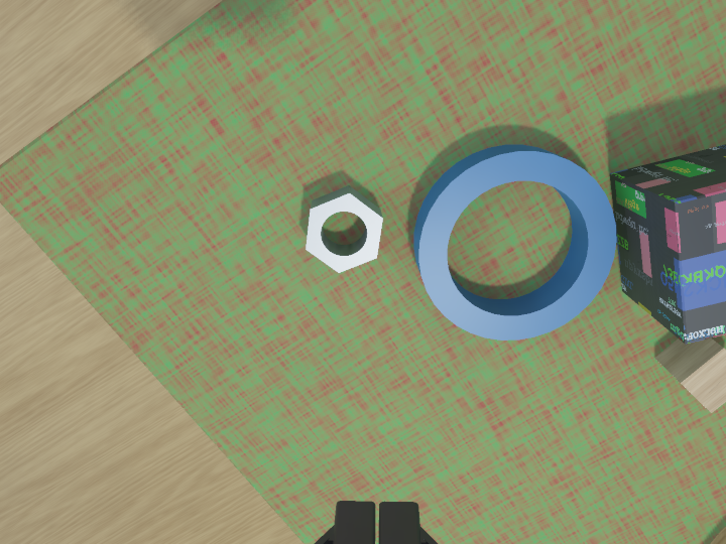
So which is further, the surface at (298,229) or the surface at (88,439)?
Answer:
surface at (88,439)
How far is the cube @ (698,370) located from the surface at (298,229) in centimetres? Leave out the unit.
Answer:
24.1
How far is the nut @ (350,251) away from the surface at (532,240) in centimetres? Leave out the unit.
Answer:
10.6
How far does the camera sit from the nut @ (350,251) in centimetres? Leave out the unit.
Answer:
32.9
